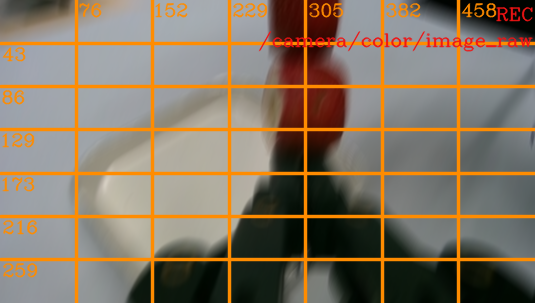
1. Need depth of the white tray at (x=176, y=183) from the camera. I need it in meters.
0.191 m
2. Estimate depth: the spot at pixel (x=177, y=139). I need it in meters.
0.216 m
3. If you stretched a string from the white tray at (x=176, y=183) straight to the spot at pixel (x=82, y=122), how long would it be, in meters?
0.107 m
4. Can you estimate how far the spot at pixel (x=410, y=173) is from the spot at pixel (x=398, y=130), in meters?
0.045 m
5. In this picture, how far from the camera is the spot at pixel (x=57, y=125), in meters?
0.223 m
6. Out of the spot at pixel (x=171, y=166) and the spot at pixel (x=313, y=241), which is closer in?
the spot at pixel (x=313, y=241)
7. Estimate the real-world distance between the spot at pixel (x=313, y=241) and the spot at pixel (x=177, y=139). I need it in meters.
0.166 m
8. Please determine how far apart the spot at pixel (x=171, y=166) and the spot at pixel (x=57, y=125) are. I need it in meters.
0.110 m
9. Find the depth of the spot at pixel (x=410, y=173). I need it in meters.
0.208 m
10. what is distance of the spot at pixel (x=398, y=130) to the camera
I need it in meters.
0.237 m
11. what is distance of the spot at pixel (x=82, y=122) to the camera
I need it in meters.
0.226 m
